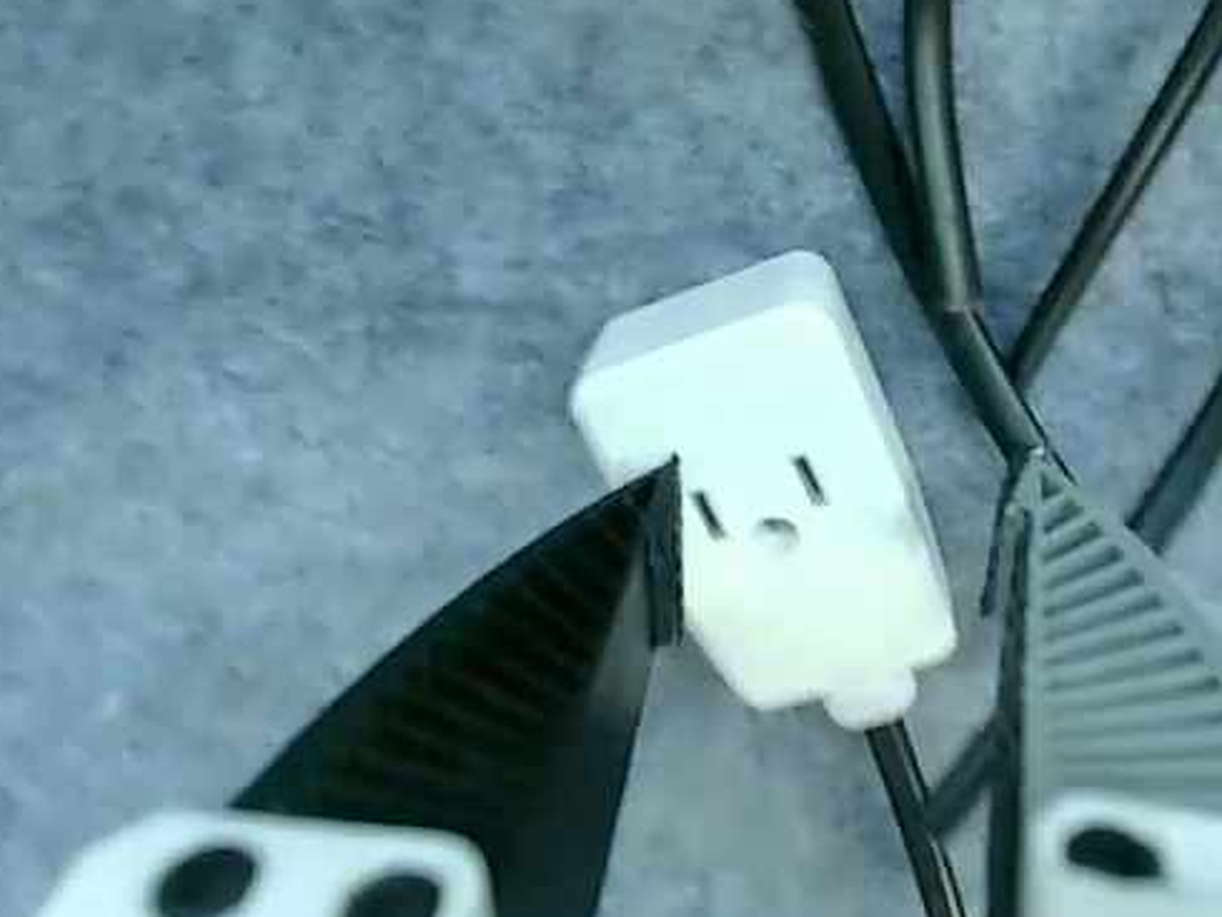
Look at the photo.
Estimate the distance between the camera and the white plastic outlet socket. Measure in inches. Answer in JSON. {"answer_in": 4.8}
What width must the gripper clear to close on the white plastic outlet socket in inches? Answer in JSON. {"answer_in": 1.1}
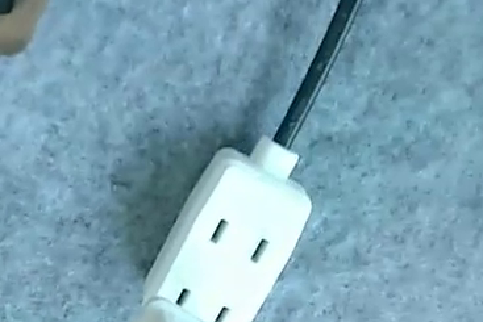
Estimate the distance between the camera and the white outlet socket. Measure in inches. Answer in JSON. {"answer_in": 5.8}
What width must the gripper clear to close on the white outlet socket in inches? Answer in JSON. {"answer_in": 1.2}
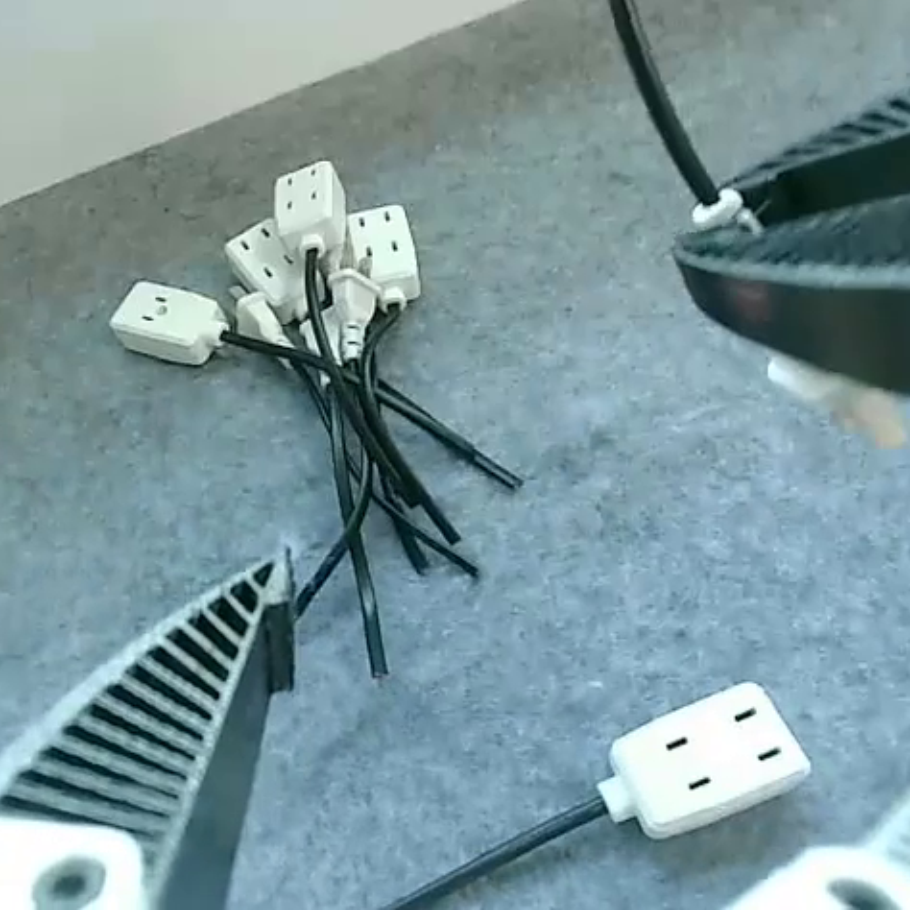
Estimate the distance between the camera and the lone socket. Measure in inches. Answer in JSON. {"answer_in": 9.8}
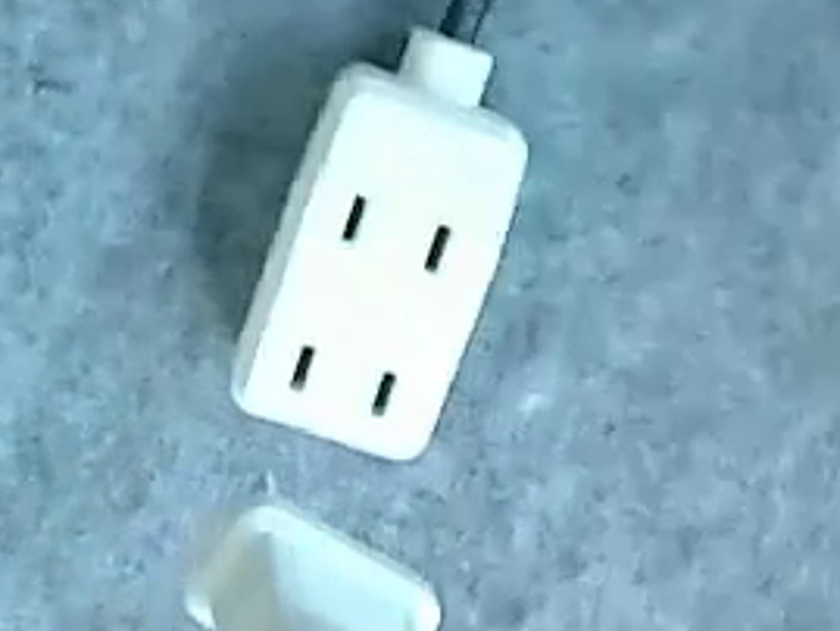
Estimate the distance between the camera and the white double outlet. Measure in inches. Answer in JSON. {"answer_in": 7.5}
